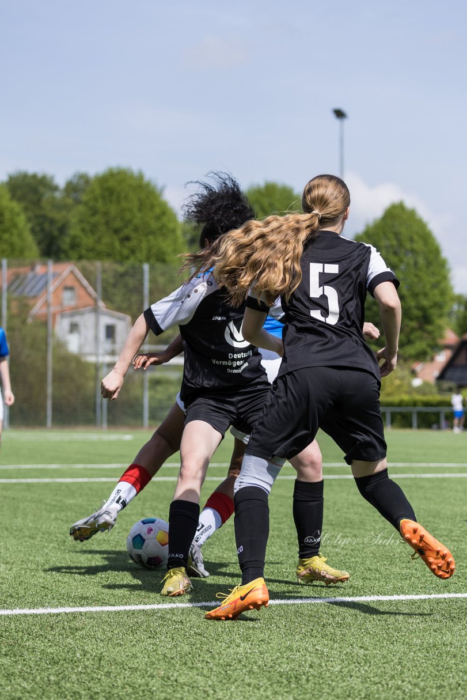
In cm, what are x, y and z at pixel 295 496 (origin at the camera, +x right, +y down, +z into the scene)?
(33, 79, 451)

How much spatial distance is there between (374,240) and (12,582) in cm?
5566

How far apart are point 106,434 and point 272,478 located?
2384cm

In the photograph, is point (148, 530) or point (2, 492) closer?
point (148, 530)

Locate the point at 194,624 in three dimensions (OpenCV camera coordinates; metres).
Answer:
(-0.16, 1.13, 3.47)

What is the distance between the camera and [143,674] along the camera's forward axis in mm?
2748

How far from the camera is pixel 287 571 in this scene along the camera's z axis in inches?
189

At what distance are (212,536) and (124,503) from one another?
175 cm

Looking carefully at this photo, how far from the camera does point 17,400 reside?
30988 millimetres

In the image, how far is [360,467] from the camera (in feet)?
12.6

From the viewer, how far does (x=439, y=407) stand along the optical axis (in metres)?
40.6

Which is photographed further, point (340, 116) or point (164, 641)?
point (340, 116)

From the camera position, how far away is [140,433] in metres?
28.4

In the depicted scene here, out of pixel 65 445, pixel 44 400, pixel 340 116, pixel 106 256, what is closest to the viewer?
pixel 65 445

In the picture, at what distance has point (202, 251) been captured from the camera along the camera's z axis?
4584 mm

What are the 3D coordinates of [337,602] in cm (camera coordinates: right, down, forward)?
(49, 118, 393)

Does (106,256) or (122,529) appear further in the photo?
(106,256)

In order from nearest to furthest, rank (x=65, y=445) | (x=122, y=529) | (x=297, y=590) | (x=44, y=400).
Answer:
1. (x=297, y=590)
2. (x=122, y=529)
3. (x=65, y=445)
4. (x=44, y=400)

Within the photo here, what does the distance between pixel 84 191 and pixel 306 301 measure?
66.4 meters

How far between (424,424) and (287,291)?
37909mm

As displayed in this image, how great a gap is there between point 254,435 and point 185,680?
120 cm

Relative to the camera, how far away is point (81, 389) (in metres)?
32.0

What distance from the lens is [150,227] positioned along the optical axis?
55200mm
